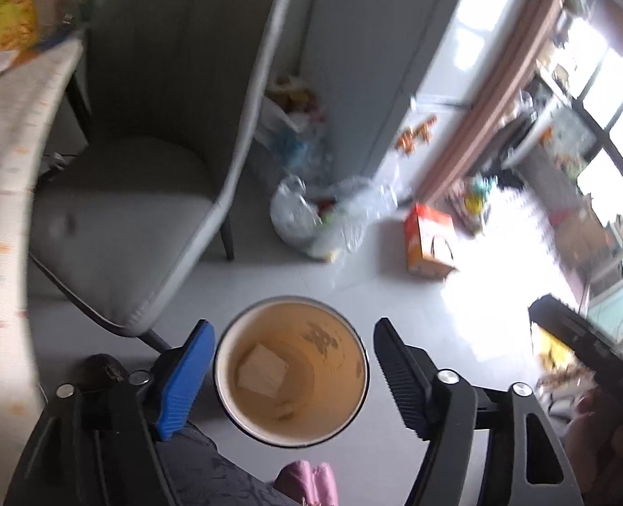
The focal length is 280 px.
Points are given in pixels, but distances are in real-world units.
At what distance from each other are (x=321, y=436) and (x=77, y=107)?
974mm

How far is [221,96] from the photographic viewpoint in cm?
39.7

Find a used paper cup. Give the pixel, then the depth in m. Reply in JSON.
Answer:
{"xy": [291, 371], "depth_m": 0.586}

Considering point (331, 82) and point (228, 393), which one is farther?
point (331, 82)

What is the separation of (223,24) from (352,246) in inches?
24.71

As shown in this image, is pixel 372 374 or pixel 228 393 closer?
pixel 228 393

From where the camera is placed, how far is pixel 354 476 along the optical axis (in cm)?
64.4

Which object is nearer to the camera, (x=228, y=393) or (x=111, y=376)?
(x=228, y=393)

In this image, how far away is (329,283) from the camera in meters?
0.95

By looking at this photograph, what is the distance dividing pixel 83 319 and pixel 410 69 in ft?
4.02

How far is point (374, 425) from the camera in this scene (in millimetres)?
745

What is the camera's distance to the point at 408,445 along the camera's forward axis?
0.73m

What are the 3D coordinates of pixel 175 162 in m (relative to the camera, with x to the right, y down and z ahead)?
(-0.281, -0.191, 0.505)

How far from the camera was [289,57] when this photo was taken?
86.6 centimetres

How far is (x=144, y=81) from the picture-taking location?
43.2 cm

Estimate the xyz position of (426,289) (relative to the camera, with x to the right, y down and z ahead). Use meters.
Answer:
(0.468, 0.148, 1.046)

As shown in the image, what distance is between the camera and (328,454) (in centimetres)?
67.0

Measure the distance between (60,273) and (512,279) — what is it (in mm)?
1790
